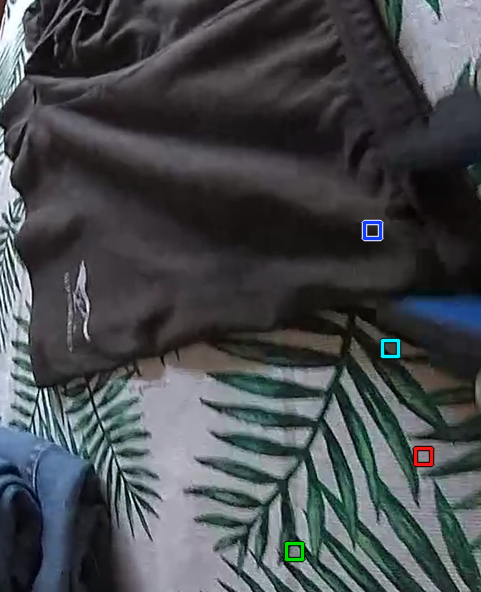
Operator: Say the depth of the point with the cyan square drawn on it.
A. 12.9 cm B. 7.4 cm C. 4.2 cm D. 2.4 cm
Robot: A.
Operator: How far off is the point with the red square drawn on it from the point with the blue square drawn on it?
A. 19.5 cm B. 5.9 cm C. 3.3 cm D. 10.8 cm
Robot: B.
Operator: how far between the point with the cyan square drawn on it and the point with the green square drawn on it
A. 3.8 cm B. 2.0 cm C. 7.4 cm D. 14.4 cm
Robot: C.
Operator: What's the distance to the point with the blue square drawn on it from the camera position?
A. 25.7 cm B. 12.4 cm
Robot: B.
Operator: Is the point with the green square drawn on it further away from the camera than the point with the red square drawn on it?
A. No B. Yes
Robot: B.
